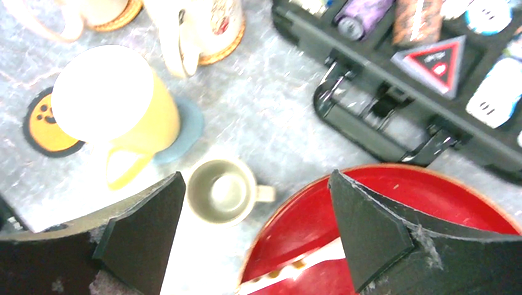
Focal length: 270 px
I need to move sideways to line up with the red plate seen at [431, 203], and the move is 18.3 centimetres right.
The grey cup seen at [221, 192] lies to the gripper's left.
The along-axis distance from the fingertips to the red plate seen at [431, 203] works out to 5.0 centimetres.
